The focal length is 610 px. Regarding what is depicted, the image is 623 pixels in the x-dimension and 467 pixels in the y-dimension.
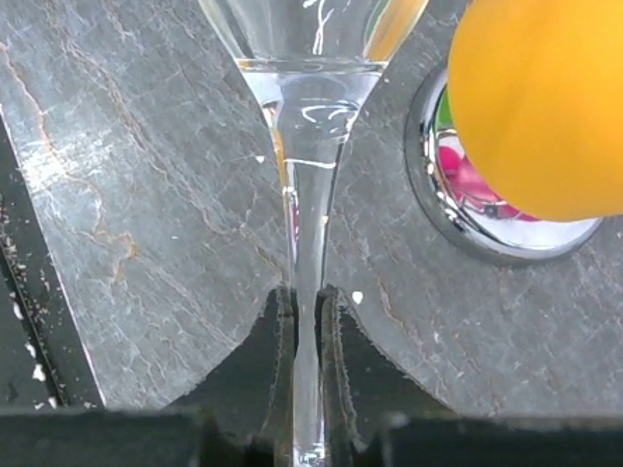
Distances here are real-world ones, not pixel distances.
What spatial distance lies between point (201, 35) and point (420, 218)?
0.169 m

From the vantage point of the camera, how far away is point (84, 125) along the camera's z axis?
329 millimetres

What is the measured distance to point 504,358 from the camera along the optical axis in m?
0.375

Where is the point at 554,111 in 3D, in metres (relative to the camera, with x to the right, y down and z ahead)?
(0.060, -0.030, 0.147)

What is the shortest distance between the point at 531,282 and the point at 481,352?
0.188ft

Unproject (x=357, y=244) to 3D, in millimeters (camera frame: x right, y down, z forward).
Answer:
(27, 7, 359)

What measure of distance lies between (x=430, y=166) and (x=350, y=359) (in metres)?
0.284

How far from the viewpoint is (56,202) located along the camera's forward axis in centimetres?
32.0

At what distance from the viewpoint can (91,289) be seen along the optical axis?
31.9cm

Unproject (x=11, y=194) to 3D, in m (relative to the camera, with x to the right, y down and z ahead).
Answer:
(-0.156, -0.021, 0.316)

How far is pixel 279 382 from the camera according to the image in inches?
3.44

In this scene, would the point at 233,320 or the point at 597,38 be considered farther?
the point at 233,320

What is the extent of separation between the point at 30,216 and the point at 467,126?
239 millimetres

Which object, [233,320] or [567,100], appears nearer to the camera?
[567,100]

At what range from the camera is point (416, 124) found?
1.230ft

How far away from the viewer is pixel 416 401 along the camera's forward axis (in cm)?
8.2

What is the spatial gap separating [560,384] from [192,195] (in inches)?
10.11

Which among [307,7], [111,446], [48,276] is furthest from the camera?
[48,276]

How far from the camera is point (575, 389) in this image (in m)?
0.385

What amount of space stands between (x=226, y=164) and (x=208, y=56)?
0.065 meters

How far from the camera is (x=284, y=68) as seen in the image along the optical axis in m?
0.110

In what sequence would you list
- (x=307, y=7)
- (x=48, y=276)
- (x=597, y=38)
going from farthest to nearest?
(x=48, y=276) → (x=597, y=38) → (x=307, y=7)

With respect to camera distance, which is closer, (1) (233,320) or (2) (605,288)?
(1) (233,320)
